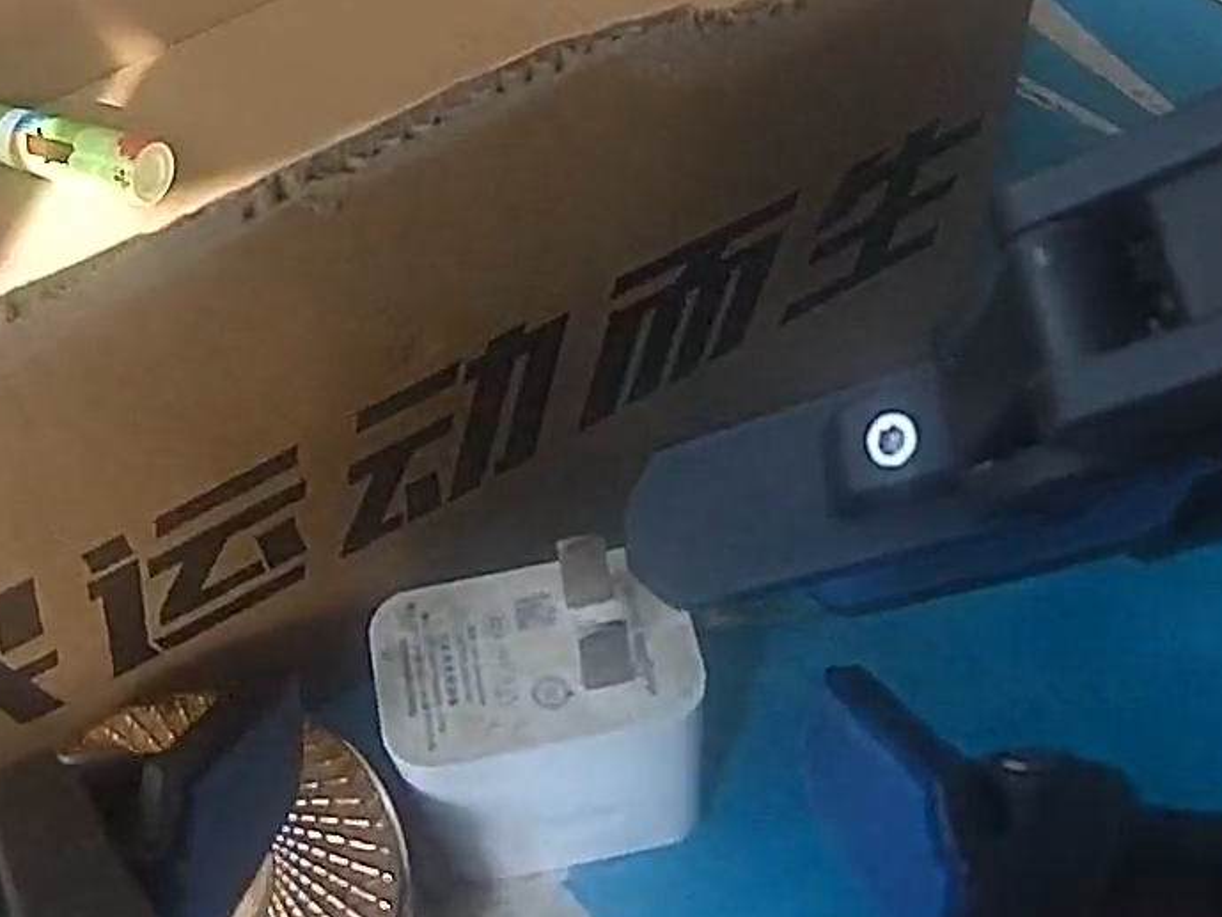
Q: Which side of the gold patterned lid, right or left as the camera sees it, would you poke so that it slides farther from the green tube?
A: left
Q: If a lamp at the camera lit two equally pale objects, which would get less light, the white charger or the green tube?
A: the green tube
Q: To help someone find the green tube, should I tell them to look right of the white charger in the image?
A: no
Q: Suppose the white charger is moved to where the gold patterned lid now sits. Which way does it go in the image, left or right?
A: left
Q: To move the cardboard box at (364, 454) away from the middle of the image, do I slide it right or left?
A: left
